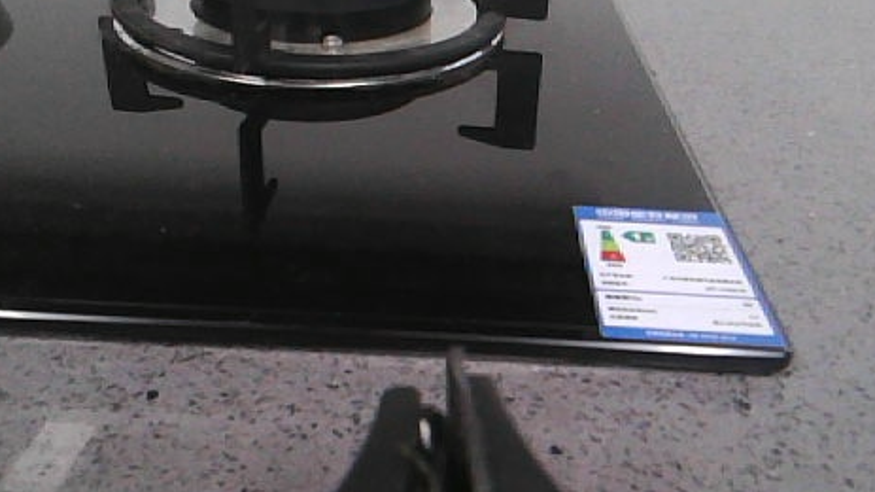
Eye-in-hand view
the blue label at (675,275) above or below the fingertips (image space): above
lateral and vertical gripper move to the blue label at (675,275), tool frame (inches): right 2.5 and down 1.5
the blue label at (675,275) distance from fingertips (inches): 6.1
